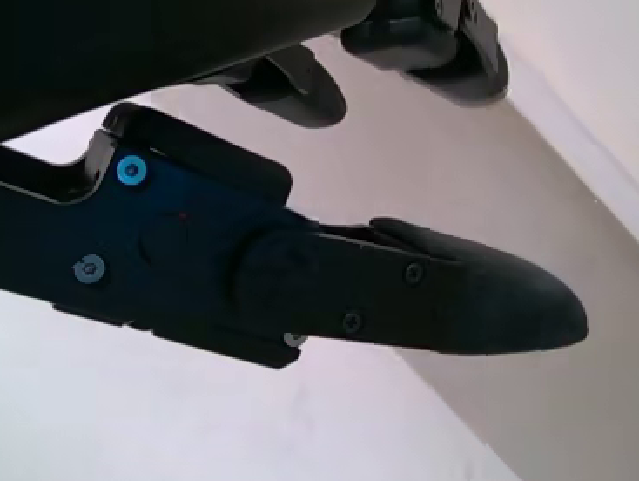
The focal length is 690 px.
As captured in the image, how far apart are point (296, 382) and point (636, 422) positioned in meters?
0.294

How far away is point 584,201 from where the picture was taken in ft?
1.771

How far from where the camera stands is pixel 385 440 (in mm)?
497

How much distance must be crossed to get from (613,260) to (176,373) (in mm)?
350

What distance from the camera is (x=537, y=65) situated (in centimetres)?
51.9

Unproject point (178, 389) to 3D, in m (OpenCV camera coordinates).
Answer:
(-0.088, 0.091, 0.436)

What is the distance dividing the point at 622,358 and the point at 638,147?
0.561 feet

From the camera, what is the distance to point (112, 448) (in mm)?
404

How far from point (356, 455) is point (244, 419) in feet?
0.279

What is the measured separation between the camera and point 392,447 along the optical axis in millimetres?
498

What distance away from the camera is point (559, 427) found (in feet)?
1.848

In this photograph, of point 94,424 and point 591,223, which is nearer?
point 94,424

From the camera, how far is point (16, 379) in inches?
15.26

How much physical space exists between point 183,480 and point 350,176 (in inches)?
9.91

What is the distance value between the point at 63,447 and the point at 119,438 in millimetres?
31

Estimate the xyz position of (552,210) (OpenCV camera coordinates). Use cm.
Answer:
(18.6, -2.5, 54.4)

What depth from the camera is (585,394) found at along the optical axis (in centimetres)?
56.4

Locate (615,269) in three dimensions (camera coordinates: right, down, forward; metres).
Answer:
(0.237, 0.022, 0.552)

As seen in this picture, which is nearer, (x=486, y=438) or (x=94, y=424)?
(x=94, y=424)

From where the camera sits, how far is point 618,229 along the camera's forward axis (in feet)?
1.781
